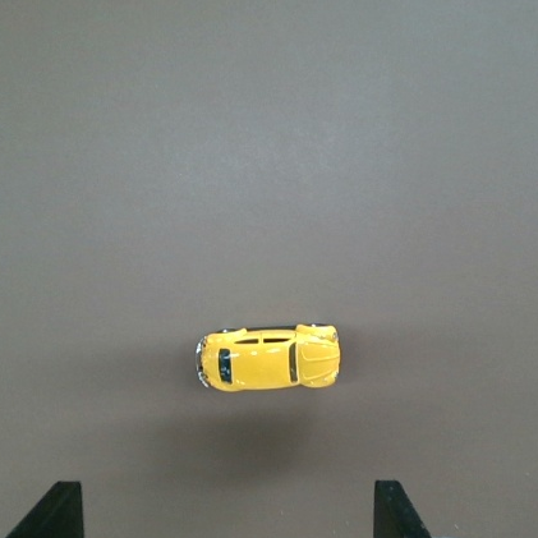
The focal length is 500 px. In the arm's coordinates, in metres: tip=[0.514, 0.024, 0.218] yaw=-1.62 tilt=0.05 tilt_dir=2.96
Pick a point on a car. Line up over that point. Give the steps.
Car: at (267, 359)
Going straight down, the gripper lands at: (248, 349)
Gap right in the image: about 0.013 m
Gap up in the image: about -0.007 m
Image right, in the arm's axes = (cos(yaw), sin(yaw)) = (cos(-1.62), sin(-1.62)) = (-0.049, -0.999)
Image up, in the arm's axes = (-sin(yaw), cos(yaw)) = (0.999, -0.049)
Move = gap right * image right + gap up * image up = 0.013 * (-0.049, -0.999) + (-0.007) * (0.999, -0.049) = (-0.008, -0.013) m
Target = tip + move = (0.514, 0.024) + (-0.008, -0.013) = (0.506, 0.011) m
Distance to move = sqrt((-0.008)^2 + (-0.013)^2) = 0.015 m
Already lined up (within 0.02 m)? 0.015 < 0.02, so yes
